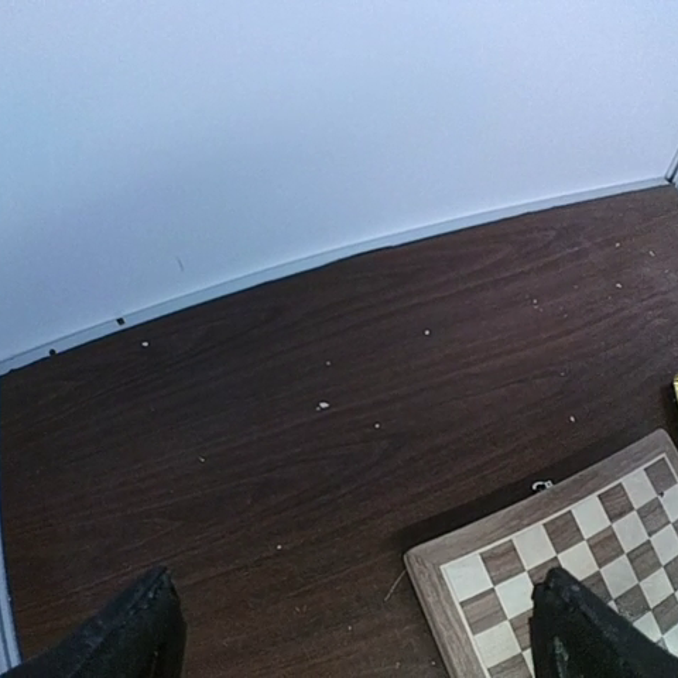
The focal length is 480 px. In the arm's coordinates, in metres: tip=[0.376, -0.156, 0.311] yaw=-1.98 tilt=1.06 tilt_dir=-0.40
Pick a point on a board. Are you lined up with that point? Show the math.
Board: pixel (627, 526)
Where the gripper would land, going straight down: (358, 642)
Error right in the image ≈ 0.238 m
Error up in the image ≈ 0.078 m
Image right, in the arm's axes = (cos(yaw), sin(yaw)) = (cos(-1.98), sin(-1.98)) = (-0.398, -0.917)
Image up, in the arm's axes = (-sin(yaw), cos(yaw)) = (0.917, -0.398)
Move = error right × image right + error up × image up = 0.238 × (-0.398, -0.917) + 0.078 × (0.917, -0.398) = (-0.023, -0.249) m
Target = tip + move = (0.376, -0.156) + (-0.023, -0.249) = (0.353, -0.405) m
Length of the move = √((-0.023)² + (-0.249)²) = 0.250 m
Lined up (within 0.02 m)? 0.250 ≥ 0.02, so no
